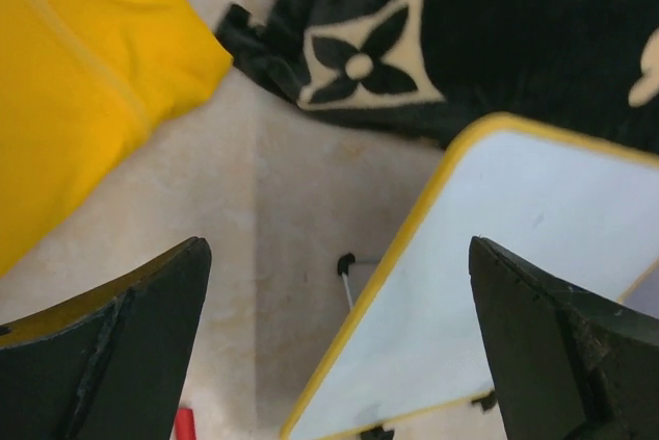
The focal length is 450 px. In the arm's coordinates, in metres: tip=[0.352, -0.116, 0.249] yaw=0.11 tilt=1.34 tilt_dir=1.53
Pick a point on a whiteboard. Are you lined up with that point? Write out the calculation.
Whiteboard: pixel (588, 205)
Going straight down, the gripper lands at: (163, 326)
Offset right in the picture ≈ 0.207 m
Offset up in the picture ≈ 0.068 m
Picture right, in the arm's axes = (cos(yaw), sin(yaw)) = (cos(0.11), sin(0.11)) = (0.994, 0.110)
Picture up, in the arm's axes = (-sin(yaw), cos(yaw)) = (-0.110, 0.994)
Move = offset right × picture right + offset up × picture up = 0.207 × (0.994, 0.110) + 0.068 × (-0.110, 0.994) = (0.198, 0.090) m
Goal = tip + move = (0.352, -0.116) + (0.198, 0.090) = (0.550, -0.026) m
Distance to move = √(0.198² + 0.090²) = 0.217 m
Lined up (within 0.02 m)? 0.217 ≥ 0.02, so no
